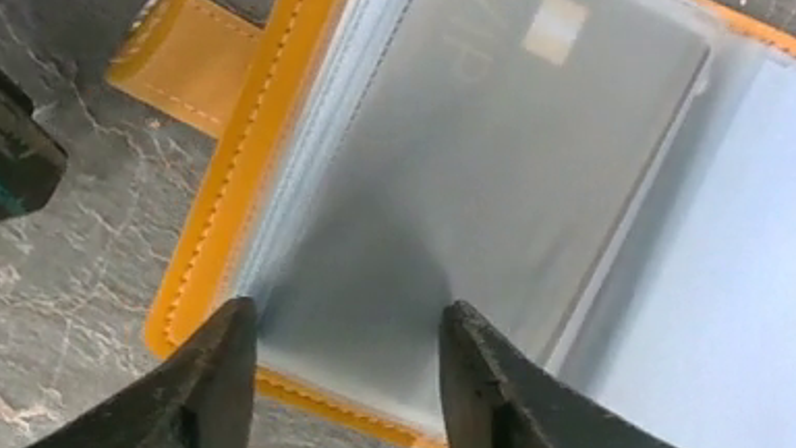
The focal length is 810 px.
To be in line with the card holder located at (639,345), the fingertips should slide 0.057 metres right.
